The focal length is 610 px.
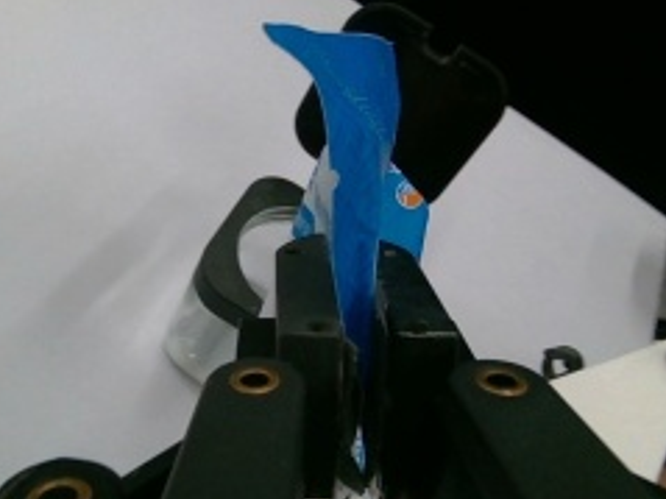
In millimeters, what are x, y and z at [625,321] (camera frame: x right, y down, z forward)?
(209, 53, 452)

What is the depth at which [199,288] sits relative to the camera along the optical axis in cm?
23.3

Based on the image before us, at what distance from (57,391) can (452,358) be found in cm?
23.0

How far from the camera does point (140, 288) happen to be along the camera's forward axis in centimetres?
30.4

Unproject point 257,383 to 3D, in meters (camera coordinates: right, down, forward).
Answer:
(-0.009, 0.017, 0.075)

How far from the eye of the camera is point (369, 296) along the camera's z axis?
0.313 feet

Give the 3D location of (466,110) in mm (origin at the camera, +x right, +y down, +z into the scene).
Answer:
(53, -55, 250)

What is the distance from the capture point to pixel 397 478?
0.278 ft

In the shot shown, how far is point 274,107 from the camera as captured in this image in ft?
1.391

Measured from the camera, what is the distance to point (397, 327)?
83 mm

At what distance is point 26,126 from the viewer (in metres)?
0.330

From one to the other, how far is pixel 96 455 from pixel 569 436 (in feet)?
0.774

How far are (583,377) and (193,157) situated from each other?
0.271 metres

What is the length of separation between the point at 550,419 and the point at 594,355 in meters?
0.384

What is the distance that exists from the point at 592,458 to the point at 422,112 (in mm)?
207

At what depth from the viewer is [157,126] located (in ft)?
1.212

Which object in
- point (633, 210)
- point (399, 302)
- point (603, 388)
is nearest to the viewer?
point (399, 302)

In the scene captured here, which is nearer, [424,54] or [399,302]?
[399,302]

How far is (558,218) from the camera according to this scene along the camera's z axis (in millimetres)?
487

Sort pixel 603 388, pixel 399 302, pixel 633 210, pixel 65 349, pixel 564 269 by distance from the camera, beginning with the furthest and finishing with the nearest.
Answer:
1. pixel 633 210
2. pixel 564 269
3. pixel 65 349
4. pixel 603 388
5. pixel 399 302

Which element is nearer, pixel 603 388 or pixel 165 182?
pixel 603 388

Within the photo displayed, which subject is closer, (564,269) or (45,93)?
(45,93)

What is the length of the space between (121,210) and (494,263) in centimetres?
25.1
